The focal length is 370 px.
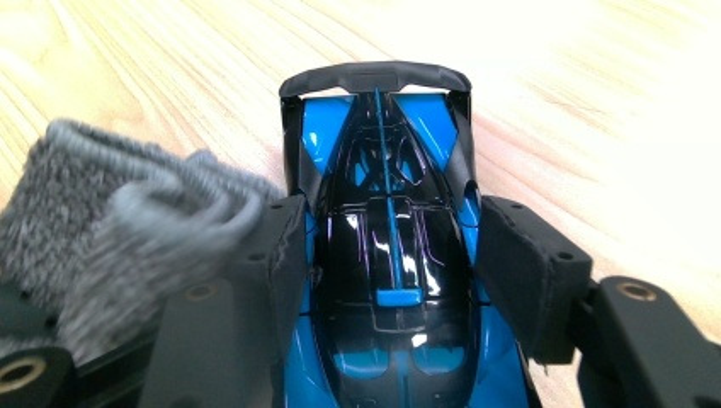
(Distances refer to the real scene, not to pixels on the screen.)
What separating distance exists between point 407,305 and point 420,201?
0.026 meters

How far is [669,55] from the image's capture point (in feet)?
0.625

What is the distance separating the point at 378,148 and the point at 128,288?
0.223ft

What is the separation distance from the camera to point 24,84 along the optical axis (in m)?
0.178

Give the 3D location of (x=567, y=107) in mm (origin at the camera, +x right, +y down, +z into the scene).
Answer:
(97, -45, 171)

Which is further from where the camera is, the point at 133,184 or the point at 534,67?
the point at 534,67

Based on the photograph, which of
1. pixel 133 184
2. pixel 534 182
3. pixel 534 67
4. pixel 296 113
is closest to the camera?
pixel 133 184

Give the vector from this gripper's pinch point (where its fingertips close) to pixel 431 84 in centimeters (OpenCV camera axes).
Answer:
(1.4, -4.5, 0.8)

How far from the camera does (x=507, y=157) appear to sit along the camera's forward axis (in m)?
0.157

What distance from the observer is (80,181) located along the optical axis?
3.25 inches

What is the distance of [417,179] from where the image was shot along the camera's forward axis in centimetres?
9.7

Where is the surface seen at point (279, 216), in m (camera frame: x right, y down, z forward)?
(-0.018, 0.003, 0.083)

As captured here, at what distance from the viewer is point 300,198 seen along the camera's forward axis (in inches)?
3.66

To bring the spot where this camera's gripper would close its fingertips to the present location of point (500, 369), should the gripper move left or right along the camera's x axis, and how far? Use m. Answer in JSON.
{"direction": "right", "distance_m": 0.021}

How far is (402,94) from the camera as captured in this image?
12.2 cm

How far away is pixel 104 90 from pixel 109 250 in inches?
5.38

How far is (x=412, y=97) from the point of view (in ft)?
0.397

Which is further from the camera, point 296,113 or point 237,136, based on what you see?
point 237,136

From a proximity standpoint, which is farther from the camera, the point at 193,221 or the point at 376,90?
the point at 376,90

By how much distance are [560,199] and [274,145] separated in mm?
119

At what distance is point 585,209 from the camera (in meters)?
0.144

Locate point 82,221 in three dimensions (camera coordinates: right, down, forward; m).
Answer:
(-0.061, 0.004, 0.081)

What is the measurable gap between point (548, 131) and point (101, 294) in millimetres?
171

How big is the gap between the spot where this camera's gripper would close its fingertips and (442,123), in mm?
36

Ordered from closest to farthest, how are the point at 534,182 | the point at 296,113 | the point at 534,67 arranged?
the point at 296,113 → the point at 534,182 → the point at 534,67

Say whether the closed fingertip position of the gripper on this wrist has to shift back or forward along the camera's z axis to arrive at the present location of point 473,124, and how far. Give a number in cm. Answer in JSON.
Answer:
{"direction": "forward", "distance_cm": 5.3}

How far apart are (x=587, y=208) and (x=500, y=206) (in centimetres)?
8.3
